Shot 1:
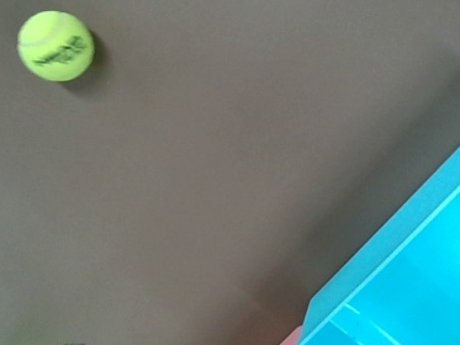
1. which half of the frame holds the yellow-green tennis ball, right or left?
left
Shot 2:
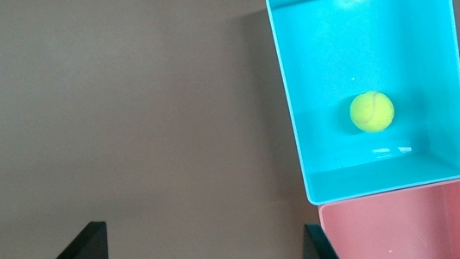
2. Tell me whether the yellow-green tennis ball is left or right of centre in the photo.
right
